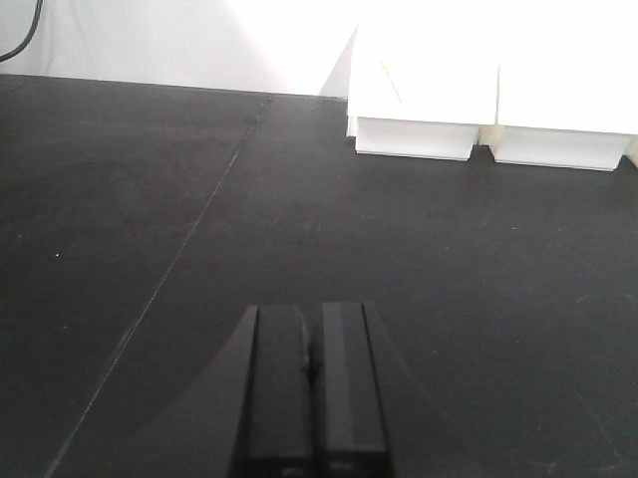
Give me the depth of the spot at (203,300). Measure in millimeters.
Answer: ~350 mm
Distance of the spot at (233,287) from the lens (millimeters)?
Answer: ~363 mm
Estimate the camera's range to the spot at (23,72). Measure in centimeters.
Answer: ~80.0 cm
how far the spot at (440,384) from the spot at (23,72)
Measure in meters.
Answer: ~0.810 m
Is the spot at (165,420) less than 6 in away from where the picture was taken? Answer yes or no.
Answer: yes
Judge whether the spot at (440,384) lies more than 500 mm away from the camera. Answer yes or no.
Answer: no
